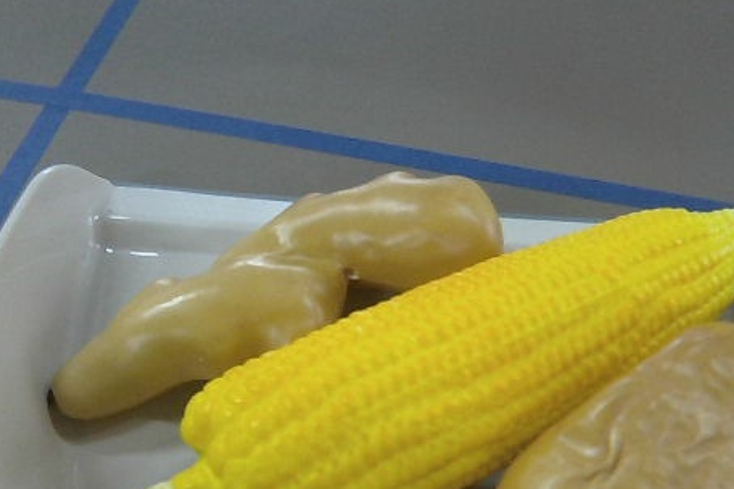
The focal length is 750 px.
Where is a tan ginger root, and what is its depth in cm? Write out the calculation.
Location: (401, 230)
Endpoints: (56, 375), (481, 190)
Size in the image = sqrt((481 - 56)^2 + (375 - 190)^2) = 464 px
Real size: about 13.1 cm
Distance = focal length * real size / size in the image = 750 * 13.1 / 464 = 21.2 cm
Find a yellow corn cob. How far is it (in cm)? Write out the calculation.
Location: (337, 435)
Endpoints: (385, 303), (467, 483)
Size in the image = sqrt((467 - 385)^2 + (483 - 303)^2) = 198 px
Real size: about 4.7 cm
Distance = focal length * real size / size in the image = 750 * 4.7 / 198 = 17.8 cm
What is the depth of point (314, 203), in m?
0.220
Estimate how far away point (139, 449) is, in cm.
20.9
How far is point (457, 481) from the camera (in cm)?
17.5
